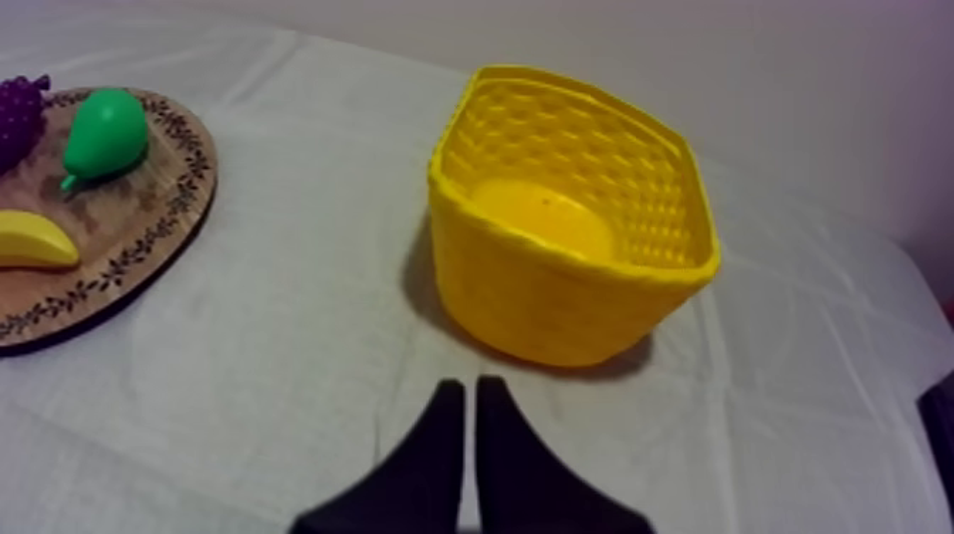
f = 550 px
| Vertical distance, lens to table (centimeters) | 27.0 |
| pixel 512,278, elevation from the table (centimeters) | 7.3 |
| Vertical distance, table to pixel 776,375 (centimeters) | 0.0 |
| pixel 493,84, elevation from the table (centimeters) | 9.4 |
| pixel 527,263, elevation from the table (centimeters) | 8.8 |
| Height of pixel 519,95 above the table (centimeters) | 8.4 |
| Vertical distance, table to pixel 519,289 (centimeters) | 6.7 |
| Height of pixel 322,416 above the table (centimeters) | 0.0 |
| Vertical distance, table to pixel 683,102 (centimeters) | 5.4 |
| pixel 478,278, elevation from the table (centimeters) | 5.9 |
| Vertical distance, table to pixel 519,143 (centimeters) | 4.0 |
